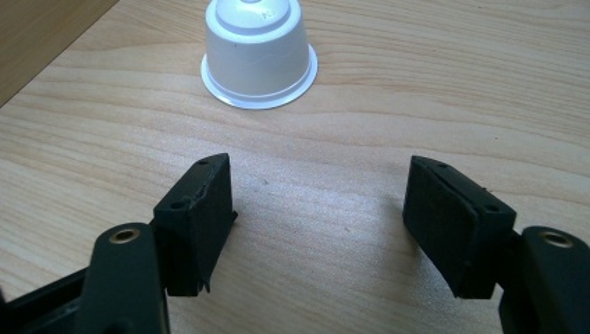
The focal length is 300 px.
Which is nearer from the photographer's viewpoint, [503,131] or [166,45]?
[503,131]

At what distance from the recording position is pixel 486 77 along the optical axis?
0.14 meters

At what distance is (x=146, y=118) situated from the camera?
0.13 meters

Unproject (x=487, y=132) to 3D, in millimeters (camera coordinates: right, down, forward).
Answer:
(82, -14, 127)

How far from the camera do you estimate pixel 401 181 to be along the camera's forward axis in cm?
11.6

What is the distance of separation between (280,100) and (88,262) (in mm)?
92

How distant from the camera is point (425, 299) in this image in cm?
9.6

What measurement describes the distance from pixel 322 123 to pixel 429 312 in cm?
7.9

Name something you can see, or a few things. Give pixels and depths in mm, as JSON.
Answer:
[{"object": "small white plastic capsule", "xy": [258, 48], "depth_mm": 114}]

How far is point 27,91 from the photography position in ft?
0.44

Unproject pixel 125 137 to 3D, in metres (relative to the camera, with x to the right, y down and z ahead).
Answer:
(-0.070, -0.012, 0.124)

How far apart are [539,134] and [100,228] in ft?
0.58

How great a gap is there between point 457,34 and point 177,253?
0.552ft

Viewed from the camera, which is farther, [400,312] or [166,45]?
[166,45]

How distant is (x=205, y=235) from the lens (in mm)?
70

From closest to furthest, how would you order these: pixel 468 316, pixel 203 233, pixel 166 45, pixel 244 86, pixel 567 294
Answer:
pixel 567 294, pixel 203 233, pixel 468 316, pixel 244 86, pixel 166 45

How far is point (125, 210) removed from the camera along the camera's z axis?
109 mm

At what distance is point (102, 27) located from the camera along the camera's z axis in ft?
0.52
